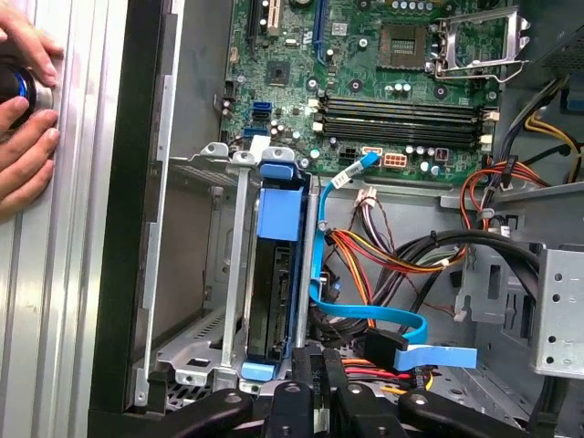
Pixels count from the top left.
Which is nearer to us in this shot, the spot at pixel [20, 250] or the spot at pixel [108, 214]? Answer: the spot at pixel [108, 214]
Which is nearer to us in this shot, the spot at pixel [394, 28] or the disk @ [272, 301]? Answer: the disk @ [272, 301]
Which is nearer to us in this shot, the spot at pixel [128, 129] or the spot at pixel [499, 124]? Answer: the spot at pixel [128, 129]
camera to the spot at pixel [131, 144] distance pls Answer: 17.9cm
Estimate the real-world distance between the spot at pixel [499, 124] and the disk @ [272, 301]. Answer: 26.5cm
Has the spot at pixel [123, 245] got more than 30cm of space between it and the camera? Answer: nope
